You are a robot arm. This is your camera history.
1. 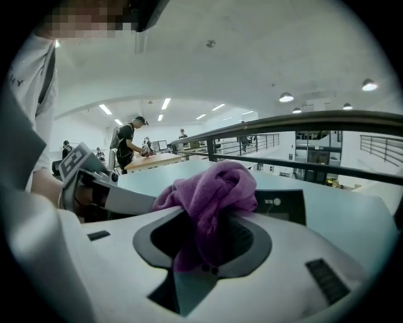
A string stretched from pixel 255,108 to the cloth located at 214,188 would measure 4.73 metres.
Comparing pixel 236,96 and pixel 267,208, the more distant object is pixel 236,96.
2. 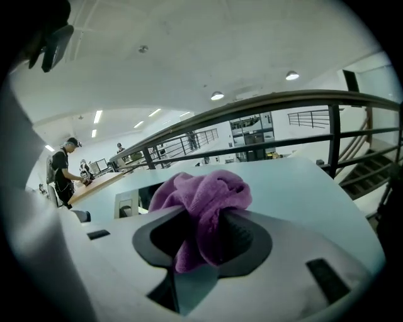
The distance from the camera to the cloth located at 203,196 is 0.08 metres.
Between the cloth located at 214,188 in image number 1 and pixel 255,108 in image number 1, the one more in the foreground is the cloth located at 214,188 in image number 1.
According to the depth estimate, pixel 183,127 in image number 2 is 0.57 metres from the camera.
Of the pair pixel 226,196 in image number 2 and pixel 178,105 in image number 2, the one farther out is pixel 178,105 in image number 2.
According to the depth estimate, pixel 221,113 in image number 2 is 0.47 metres from the camera.
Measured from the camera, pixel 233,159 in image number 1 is 0.74 metres away.
